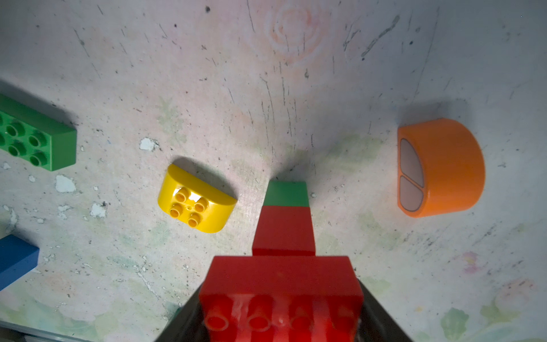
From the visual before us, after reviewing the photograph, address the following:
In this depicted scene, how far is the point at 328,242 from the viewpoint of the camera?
185 mm

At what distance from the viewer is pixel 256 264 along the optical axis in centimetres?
7.5

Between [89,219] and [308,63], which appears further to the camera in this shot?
[89,219]

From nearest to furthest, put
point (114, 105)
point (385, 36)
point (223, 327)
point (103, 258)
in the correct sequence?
point (223, 327), point (385, 36), point (114, 105), point (103, 258)

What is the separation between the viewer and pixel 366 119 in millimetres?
144

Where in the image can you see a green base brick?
(286, 194)

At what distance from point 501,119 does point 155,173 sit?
27.4 centimetres

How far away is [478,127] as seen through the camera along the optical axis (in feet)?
0.459

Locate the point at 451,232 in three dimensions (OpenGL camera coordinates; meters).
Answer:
(0.156, -0.046, -0.171)

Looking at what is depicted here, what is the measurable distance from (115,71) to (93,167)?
8.6 cm

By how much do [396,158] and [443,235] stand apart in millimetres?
87

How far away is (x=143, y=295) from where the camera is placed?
9.20 inches

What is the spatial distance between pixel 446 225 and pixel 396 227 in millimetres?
42

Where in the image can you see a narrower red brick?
(283, 230)

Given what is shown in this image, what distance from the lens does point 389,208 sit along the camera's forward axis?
167 mm

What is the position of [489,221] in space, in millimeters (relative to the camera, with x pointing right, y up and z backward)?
(183, -36, -165)

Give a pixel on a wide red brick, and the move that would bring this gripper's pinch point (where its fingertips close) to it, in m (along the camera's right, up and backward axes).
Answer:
(281,281), offset (0.001, 0.016, 0.026)

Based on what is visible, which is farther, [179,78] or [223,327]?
[179,78]

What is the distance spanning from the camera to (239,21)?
0.128 m

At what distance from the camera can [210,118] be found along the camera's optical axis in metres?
0.152
